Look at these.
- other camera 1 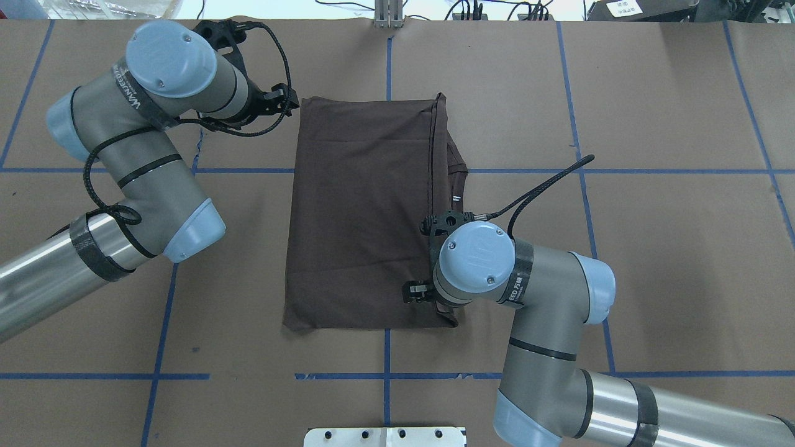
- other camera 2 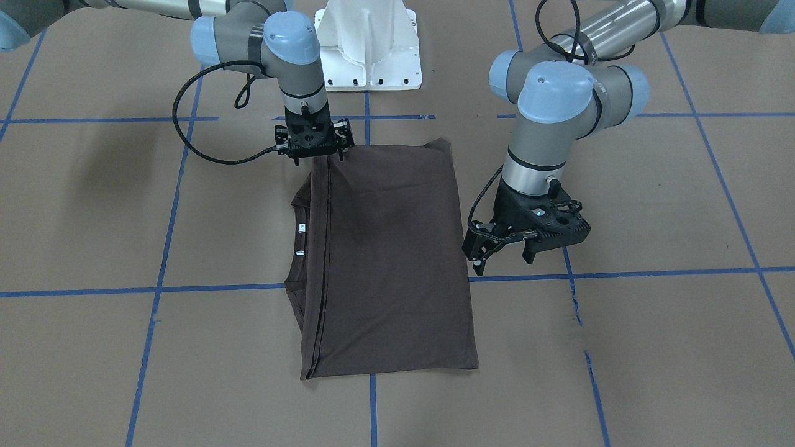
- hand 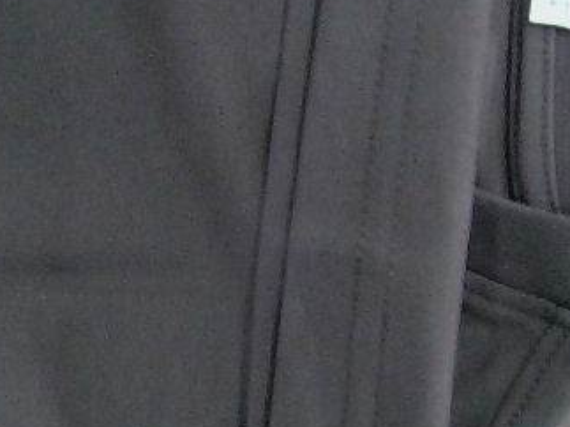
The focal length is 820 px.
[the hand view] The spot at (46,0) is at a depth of 175 mm.
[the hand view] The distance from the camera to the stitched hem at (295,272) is 168 mm.
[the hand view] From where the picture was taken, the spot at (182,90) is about 173 mm away.
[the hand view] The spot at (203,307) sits 169 mm from the camera.
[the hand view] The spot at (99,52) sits 175 mm from the camera.
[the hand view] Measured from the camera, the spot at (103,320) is 169 mm away.
